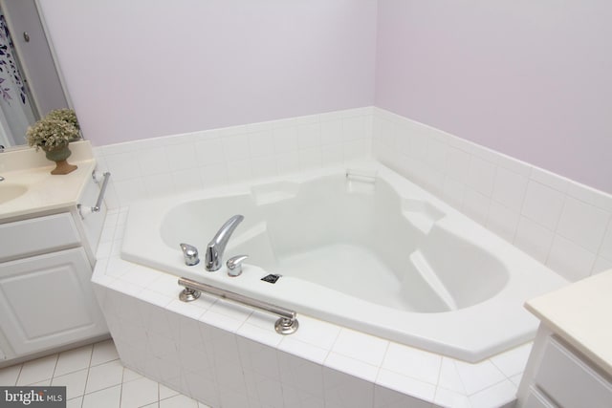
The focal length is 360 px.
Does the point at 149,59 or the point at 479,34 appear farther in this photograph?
the point at 149,59

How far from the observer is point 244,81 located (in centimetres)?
192

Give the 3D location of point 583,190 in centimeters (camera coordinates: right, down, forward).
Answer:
(86, -4, 113)

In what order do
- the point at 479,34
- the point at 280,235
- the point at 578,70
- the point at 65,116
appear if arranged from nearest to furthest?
1. the point at 578,70
2. the point at 479,34
3. the point at 65,116
4. the point at 280,235

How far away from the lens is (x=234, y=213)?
6.57 ft

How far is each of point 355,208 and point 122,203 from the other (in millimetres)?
1290

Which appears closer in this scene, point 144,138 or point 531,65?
point 531,65

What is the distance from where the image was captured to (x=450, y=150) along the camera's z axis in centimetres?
165

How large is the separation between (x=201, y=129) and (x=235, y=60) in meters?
0.40

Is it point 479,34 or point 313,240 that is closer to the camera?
point 479,34

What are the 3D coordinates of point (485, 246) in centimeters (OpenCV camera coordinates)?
(69, 17, 141)

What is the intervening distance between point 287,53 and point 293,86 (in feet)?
0.56

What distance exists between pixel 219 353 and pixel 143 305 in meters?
0.34

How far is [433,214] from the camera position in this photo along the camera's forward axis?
5.66 ft

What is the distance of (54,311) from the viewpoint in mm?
1608

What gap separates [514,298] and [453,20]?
3.68 feet

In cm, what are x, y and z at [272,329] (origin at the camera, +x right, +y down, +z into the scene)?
(-11, 39, 113)

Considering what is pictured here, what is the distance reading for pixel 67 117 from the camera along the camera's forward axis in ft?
5.69

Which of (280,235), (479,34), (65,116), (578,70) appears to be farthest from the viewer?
(280,235)

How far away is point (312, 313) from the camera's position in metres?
1.16

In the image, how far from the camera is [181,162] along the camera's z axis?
1954mm

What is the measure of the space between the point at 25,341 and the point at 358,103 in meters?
2.06

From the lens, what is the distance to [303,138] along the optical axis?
2141mm
